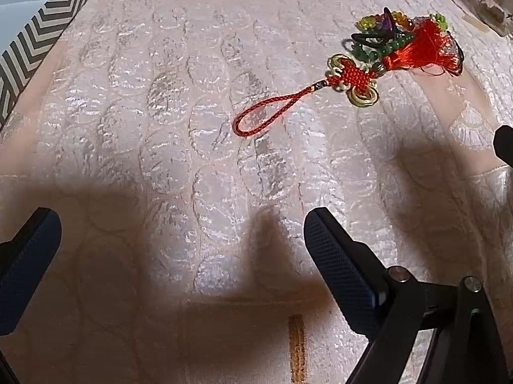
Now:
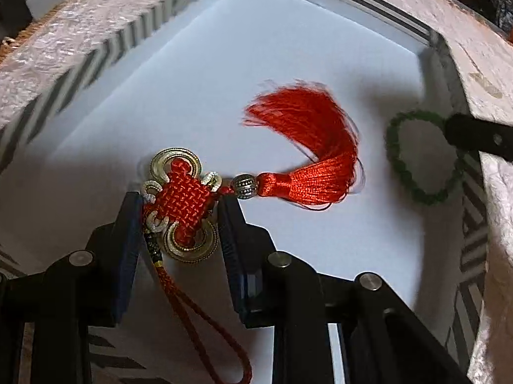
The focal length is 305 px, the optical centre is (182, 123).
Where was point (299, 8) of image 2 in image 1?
out of view
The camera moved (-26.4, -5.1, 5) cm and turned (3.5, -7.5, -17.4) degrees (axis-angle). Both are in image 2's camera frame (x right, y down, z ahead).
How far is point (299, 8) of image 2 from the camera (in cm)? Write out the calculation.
Match in image 1: out of view, so can't triangulate
Depth by eye ≈ 26.6 cm
